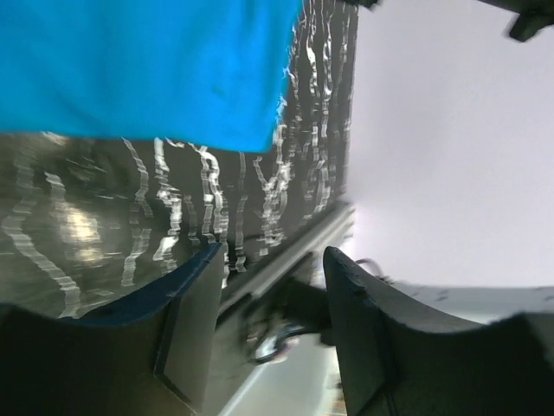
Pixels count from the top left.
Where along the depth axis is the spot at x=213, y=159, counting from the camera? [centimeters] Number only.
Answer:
30
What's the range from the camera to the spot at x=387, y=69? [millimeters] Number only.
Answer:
600
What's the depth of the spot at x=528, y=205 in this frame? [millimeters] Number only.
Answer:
565
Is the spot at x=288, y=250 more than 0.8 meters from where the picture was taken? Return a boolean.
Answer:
false
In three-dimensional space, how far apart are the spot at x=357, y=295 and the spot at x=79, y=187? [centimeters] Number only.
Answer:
18
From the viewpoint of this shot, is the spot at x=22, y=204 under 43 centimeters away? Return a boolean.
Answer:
true
